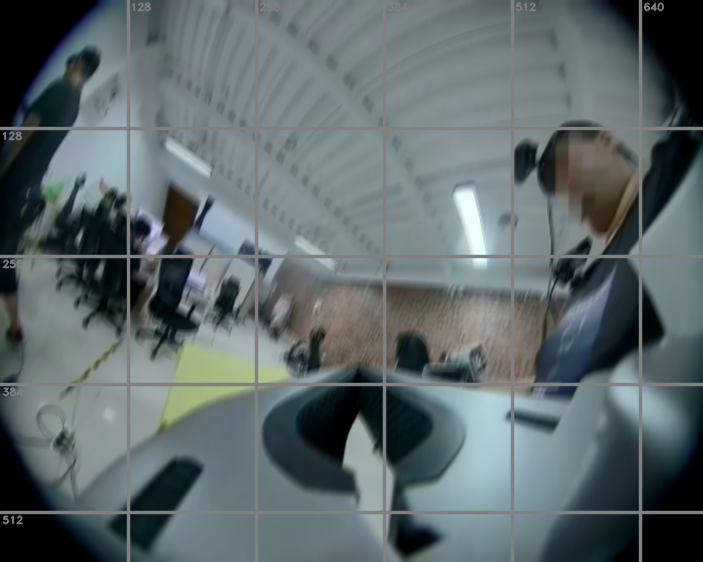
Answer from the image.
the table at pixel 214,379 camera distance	0.51 m
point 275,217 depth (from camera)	3.50 m
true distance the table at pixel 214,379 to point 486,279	3.19 m
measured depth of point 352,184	2.10 m
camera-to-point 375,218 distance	2.57 m
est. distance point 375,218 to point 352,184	0.68 m
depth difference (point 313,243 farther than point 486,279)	2.03 m
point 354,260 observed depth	4.36 m
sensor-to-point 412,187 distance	1.63 m
